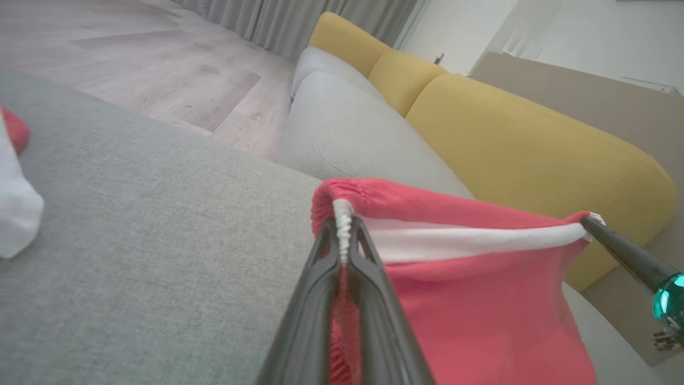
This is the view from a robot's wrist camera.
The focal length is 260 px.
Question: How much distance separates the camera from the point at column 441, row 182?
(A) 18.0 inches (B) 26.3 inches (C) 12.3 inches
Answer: B

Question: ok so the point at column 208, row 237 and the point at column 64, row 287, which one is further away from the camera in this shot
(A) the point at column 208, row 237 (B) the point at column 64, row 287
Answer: A

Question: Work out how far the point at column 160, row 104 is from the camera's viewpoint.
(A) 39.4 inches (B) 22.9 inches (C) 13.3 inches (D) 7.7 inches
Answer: A

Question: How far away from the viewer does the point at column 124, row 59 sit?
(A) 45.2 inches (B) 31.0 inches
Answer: A

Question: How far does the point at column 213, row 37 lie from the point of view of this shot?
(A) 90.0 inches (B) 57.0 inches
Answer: A

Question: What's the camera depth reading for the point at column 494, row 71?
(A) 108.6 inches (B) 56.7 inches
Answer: B

